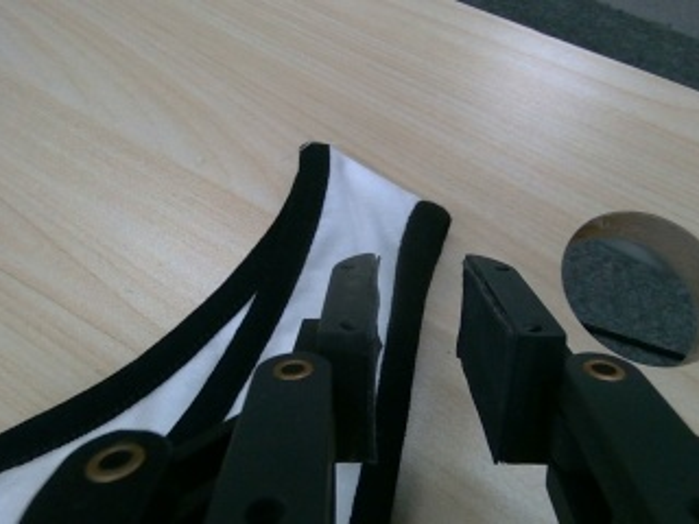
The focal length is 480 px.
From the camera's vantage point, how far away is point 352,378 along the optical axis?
0.07 metres

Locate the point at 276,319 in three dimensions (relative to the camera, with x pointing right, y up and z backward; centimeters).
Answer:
(-2.1, -1.7, -13.7)

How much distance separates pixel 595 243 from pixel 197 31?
0.557ft

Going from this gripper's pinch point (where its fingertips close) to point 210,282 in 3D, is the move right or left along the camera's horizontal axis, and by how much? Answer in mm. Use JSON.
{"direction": "left", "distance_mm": 56}

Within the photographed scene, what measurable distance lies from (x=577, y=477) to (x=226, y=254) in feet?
0.37

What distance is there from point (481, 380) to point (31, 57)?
0.676 feet

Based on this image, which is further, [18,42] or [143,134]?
[18,42]

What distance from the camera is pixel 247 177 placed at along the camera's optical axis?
0.523ft

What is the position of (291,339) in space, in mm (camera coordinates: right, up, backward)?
(-16, -22, -135)

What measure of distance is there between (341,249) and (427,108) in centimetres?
6.3

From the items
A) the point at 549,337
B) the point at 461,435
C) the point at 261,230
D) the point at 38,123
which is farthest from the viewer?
the point at 38,123

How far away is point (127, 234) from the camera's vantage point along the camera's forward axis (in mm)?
153

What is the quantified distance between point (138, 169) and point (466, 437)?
134 mm

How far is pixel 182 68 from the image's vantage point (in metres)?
0.18

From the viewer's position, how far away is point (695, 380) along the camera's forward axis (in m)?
0.12

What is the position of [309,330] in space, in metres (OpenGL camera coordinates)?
(-0.007, -0.012, -0.085)

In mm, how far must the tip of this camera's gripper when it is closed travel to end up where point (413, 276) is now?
25

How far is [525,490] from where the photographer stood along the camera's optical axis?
0.12m

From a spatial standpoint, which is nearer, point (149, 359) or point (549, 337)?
point (549, 337)

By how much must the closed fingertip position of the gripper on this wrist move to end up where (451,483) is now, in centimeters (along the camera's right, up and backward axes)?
(1.1, -4.9, -0.6)

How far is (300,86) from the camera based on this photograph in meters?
0.18

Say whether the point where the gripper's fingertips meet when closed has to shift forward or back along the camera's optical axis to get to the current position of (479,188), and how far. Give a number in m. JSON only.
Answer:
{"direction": "forward", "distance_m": 0.041}

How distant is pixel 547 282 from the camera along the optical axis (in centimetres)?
13.8

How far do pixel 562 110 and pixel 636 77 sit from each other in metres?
0.03

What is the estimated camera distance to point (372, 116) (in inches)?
6.60

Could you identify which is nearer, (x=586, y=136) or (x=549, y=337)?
(x=549, y=337)

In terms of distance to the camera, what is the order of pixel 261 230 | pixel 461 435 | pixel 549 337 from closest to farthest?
pixel 549 337 < pixel 461 435 < pixel 261 230
